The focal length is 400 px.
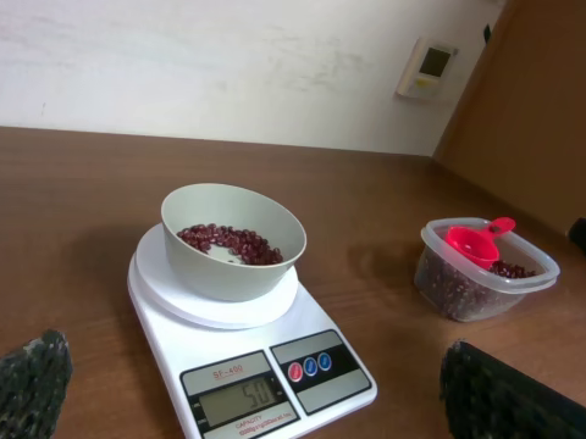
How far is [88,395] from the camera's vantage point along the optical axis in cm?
24.5

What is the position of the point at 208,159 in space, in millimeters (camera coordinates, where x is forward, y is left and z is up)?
(626, 136, 96)

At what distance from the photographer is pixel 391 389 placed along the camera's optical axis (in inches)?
13.25

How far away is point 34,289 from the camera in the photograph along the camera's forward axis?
0.982ft

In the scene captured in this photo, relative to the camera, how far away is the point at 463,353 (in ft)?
0.309

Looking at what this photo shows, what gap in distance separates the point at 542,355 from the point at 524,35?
769 mm

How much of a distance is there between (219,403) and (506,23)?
41.30 inches

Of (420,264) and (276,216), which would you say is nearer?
(276,216)

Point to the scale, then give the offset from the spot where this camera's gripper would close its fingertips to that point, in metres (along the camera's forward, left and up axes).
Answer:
[165,320], offset (0.191, 0.086, -0.040)

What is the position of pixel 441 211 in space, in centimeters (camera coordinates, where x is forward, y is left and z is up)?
(75.5, -27.3, 1.4)

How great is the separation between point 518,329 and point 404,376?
0.209m

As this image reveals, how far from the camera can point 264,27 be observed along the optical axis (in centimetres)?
64.2

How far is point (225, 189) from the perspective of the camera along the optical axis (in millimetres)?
364

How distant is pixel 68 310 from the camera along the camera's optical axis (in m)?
0.295

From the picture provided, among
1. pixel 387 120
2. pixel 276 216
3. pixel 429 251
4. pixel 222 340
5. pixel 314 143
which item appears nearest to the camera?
pixel 222 340

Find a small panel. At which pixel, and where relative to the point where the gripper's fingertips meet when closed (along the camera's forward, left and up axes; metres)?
(430, 65), offset (0.798, -0.308, 0.373)

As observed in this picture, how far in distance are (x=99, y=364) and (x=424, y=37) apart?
860 millimetres

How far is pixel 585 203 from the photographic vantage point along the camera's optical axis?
835 millimetres

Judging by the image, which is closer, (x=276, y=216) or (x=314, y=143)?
(x=276, y=216)

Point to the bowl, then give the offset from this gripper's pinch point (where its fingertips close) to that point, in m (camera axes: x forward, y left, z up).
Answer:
[226, 274], offset (0.181, 0.039, -0.005)
